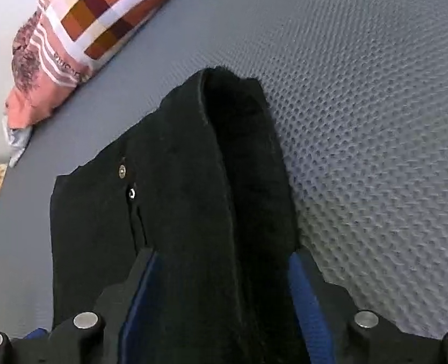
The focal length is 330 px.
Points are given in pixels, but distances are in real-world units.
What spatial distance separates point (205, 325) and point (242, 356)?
0.022 meters

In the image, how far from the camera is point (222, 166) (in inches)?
6.07

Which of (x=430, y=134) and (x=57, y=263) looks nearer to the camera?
(x=430, y=134)

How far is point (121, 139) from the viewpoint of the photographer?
9.17 inches

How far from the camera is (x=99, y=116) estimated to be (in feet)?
1.450

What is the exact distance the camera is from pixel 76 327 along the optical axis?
0.073 metres

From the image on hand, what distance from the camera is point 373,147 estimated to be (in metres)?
0.166

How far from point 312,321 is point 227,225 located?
0.066 metres

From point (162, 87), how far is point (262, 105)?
0.186 metres

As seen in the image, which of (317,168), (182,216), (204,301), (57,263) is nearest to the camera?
(204,301)

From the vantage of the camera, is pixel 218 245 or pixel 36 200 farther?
pixel 36 200

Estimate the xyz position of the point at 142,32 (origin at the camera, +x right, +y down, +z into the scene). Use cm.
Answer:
(-12.6, -23.0, 46.5)

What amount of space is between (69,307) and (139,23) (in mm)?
414

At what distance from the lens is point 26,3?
0.550m

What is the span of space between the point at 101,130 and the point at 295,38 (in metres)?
0.289

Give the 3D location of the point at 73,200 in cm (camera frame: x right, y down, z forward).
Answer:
(-13.4, 1.7, 27.4)

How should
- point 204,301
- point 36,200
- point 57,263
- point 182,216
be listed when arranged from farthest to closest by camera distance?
point 36,200 > point 57,263 > point 182,216 > point 204,301

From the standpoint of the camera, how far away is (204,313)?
0.449ft

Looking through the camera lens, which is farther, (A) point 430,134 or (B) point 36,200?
(B) point 36,200

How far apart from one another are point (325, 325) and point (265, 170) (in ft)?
0.357

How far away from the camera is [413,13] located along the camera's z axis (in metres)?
0.173

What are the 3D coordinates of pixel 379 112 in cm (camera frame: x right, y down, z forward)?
(9.0, -3.9, 17.3)

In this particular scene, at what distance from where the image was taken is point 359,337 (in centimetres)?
7.0
